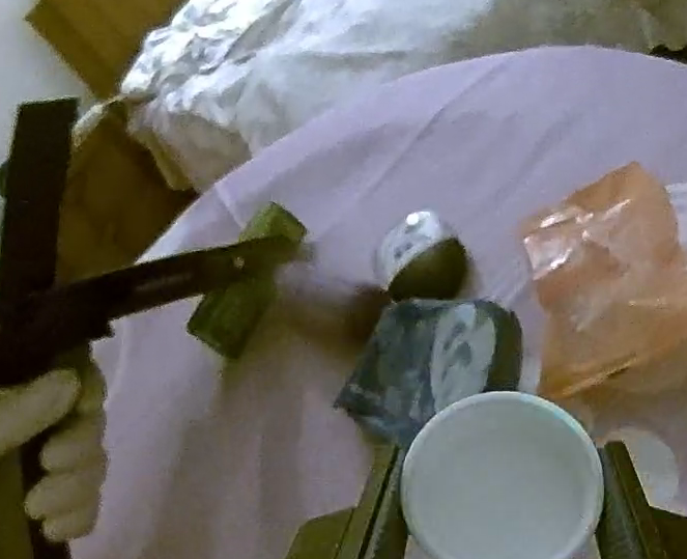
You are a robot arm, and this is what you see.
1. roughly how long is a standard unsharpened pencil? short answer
About 19 cm
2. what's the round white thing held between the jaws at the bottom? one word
Cup
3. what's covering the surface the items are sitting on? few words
A pale purple cloth
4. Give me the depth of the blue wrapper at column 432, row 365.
approx. 0.214 m
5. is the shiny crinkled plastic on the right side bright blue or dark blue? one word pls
Orange
